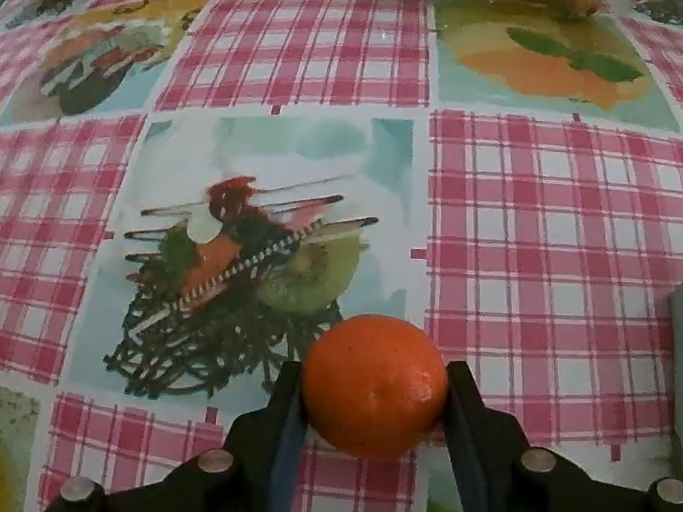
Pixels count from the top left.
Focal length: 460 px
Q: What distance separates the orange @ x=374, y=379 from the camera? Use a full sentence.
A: The z-distance from the camera to the orange @ x=374, y=379 is 0.096 metres.
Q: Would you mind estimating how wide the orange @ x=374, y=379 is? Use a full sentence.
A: The breadth of the orange @ x=374, y=379 is about 0.033 metres.
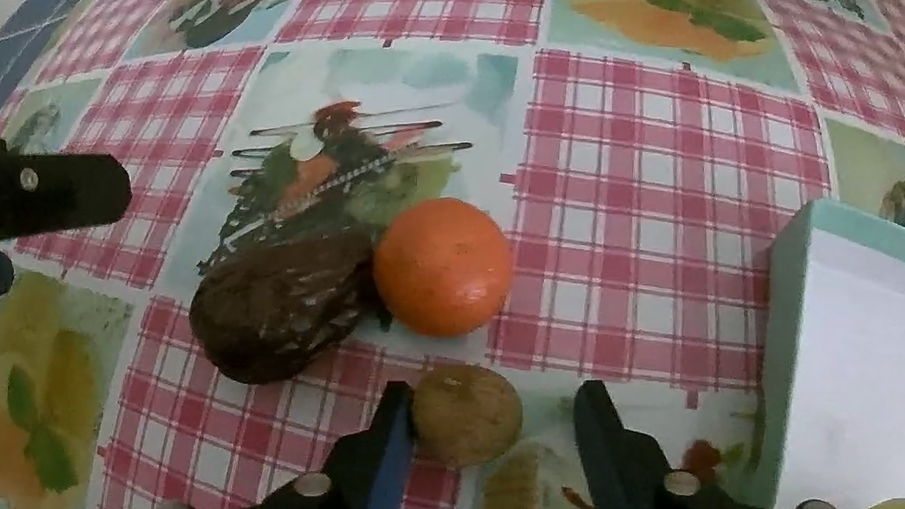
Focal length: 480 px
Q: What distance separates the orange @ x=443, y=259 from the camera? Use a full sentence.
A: The z-distance from the camera to the orange @ x=443, y=259 is 0.114 metres.
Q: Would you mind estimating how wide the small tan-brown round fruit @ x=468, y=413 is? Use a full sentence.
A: The breadth of the small tan-brown round fruit @ x=468, y=413 is about 0.026 metres.
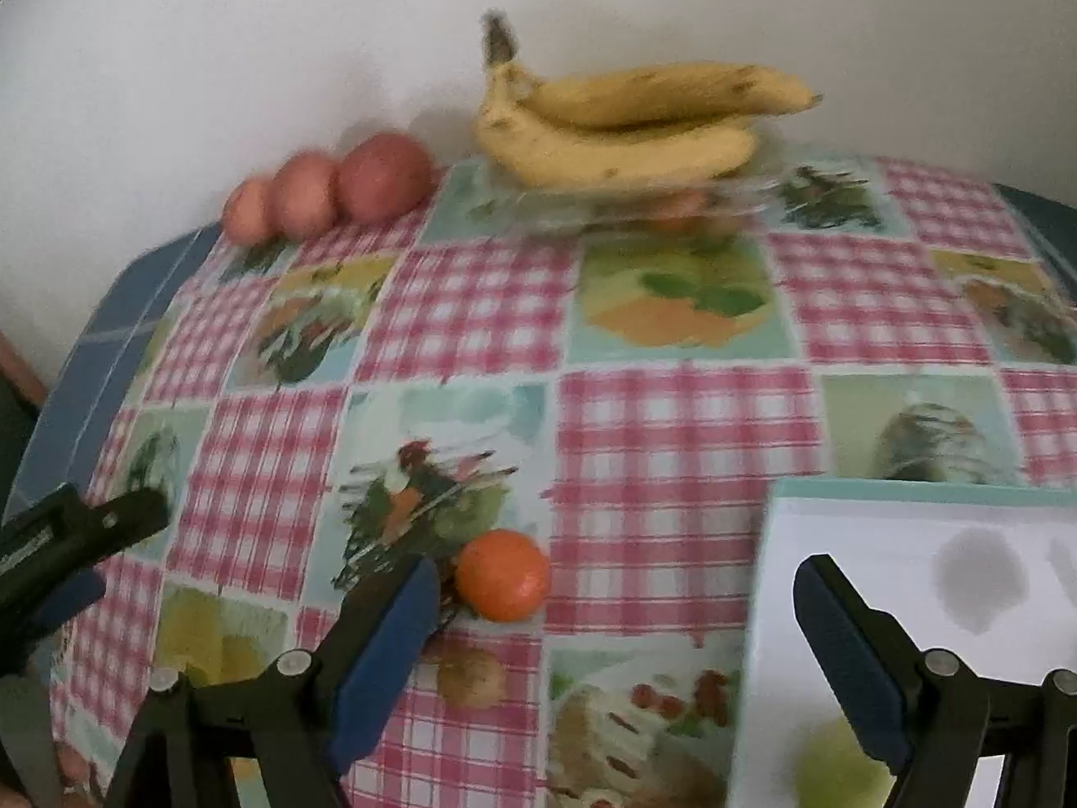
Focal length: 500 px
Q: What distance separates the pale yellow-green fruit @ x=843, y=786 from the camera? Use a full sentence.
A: The z-distance from the camera to the pale yellow-green fruit @ x=843, y=786 is 0.117 metres.
